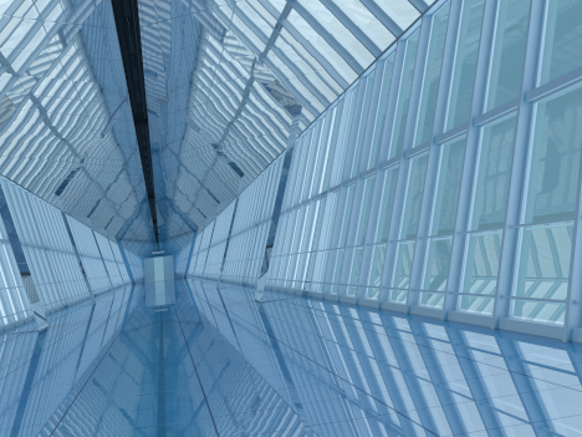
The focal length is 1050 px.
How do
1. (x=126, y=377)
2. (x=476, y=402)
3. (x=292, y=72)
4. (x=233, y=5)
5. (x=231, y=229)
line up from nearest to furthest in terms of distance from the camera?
1. (x=476, y=402)
2. (x=126, y=377)
3. (x=233, y=5)
4. (x=292, y=72)
5. (x=231, y=229)

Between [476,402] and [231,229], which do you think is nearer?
[476,402]

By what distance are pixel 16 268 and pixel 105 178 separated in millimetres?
9624

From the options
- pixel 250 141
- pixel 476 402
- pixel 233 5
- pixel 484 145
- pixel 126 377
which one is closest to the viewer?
pixel 476 402

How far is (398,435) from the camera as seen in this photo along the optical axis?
5.80 m

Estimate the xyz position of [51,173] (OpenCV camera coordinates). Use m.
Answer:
(-7.34, -1.46, 33.94)

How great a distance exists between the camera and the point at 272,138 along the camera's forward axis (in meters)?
32.3

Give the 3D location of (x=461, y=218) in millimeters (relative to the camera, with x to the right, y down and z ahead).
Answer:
(2053, -4, 13090)

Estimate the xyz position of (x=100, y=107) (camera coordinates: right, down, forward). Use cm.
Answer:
(-327, -188, 1853)

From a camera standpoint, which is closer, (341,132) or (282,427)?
(282,427)

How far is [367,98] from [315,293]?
1311 cm

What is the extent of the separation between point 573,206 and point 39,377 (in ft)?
65.4

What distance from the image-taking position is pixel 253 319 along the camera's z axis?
18411 millimetres

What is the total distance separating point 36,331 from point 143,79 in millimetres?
9434

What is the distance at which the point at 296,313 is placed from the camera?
61.2ft

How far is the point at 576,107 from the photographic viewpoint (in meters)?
30.8

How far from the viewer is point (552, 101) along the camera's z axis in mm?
30277

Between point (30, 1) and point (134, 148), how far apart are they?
13.6 m

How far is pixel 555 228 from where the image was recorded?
28329 millimetres

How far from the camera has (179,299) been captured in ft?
116

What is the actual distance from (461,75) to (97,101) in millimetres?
15007

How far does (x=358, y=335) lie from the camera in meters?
12.4
